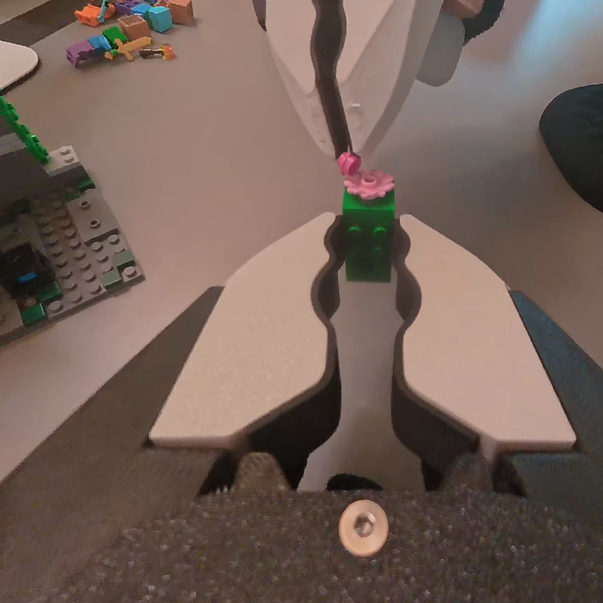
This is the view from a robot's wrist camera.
Tell me which of the small magenta round stud located at [348, 164] and the spot at [306, 481] is more distant from the lens.
The spot at [306, 481] is more distant.
Along the viewing direction, how far away is the spot at [56, 74], in meters? A rough figure will do.
About 0.31 metres.
What depth would a depth sensor at the camera report for the spot at [362, 362], in meters? A rough figure will do.
Around 0.18 metres.
Where along the depth axis is the spot at [63, 153], counting from the camera, in meters? A rough figure will do.
Roughly 0.24 metres from the viewpoint.
The small magenta round stud located at [348, 164] to the spot at [306, 481], how far, in meters? A rough figure will do.
Straight line: 0.12 metres.
